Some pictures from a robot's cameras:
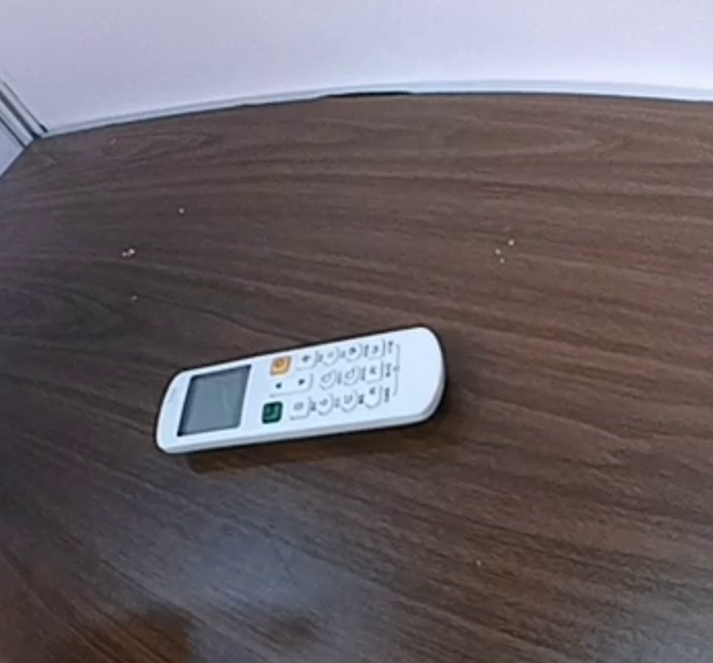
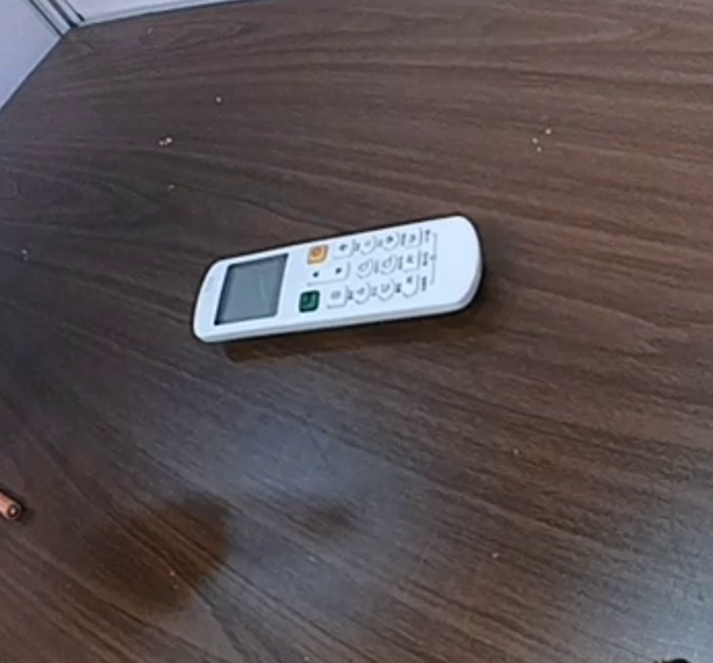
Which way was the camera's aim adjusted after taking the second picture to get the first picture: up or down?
Up

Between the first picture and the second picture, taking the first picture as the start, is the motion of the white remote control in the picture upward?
Yes

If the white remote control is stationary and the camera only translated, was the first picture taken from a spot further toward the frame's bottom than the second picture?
No

